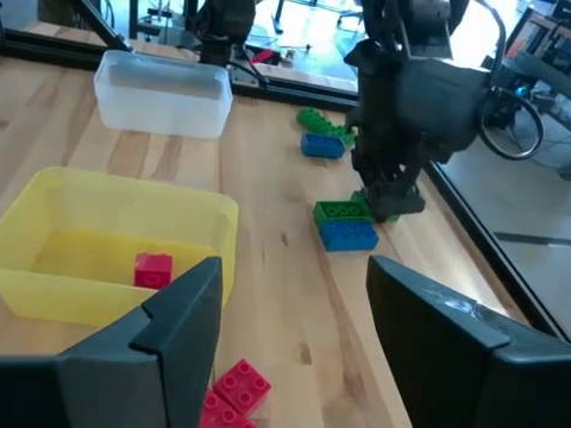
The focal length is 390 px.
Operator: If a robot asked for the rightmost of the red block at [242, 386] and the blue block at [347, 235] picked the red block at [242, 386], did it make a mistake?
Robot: yes
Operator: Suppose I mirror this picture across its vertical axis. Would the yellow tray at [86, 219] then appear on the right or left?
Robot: right
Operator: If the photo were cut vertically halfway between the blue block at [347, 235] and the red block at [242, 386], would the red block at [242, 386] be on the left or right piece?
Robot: left
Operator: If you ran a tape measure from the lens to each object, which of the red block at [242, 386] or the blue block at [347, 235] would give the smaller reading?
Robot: the red block
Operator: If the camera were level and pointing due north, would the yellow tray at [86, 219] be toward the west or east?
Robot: west
